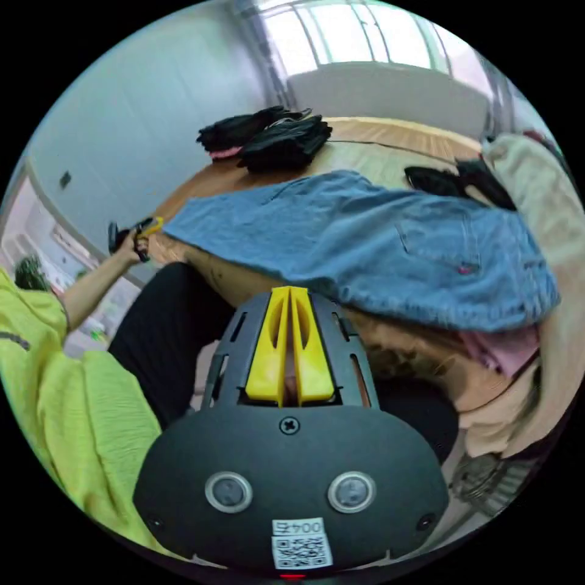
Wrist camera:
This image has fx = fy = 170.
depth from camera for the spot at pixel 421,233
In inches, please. 12.2 in
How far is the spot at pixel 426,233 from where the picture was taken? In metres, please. 0.307 m
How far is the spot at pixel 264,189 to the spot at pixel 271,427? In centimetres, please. 67.6 cm
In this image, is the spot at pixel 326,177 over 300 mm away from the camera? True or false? True
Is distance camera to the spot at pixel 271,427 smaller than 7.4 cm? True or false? True
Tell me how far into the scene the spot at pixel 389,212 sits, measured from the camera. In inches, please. 14.1 in
